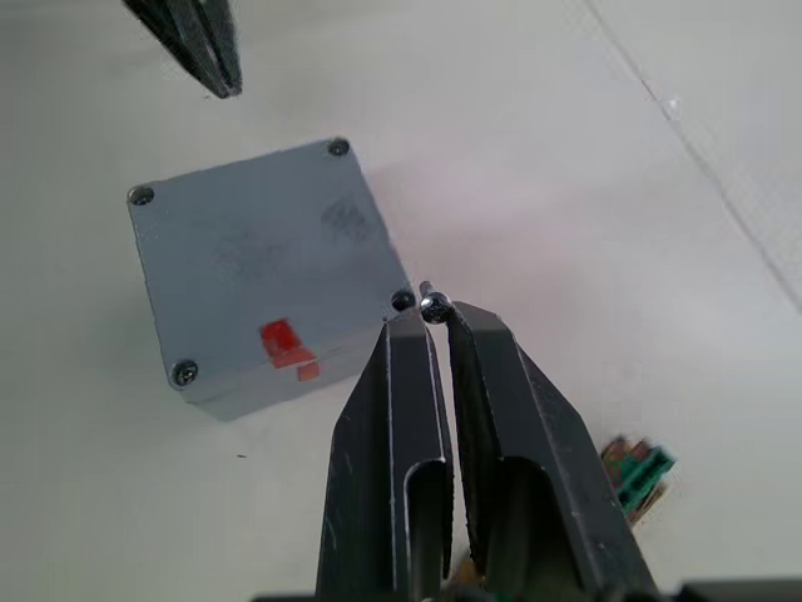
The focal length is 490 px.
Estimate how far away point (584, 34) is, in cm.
28.8
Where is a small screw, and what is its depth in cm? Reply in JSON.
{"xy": [184, 370], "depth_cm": 14.2}
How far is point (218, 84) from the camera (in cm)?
11.7
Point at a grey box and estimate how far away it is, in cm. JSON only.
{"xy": [273, 272], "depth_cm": 15.3}
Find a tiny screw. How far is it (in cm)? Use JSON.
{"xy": [338, 147], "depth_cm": 17.5}
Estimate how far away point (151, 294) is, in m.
0.149
